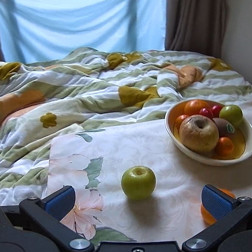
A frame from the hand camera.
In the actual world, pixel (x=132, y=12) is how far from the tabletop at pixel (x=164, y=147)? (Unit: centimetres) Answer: roughly 135.8 centimetres
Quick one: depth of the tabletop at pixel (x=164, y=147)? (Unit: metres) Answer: roughly 0.374 metres
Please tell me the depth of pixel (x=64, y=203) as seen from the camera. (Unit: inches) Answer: roughly 4.8 inches
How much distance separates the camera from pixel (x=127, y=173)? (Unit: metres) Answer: roughly 0.277 metres
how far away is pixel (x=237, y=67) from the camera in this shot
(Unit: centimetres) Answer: roughly 122.9 centimetres
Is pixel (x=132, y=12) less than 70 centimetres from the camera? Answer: no
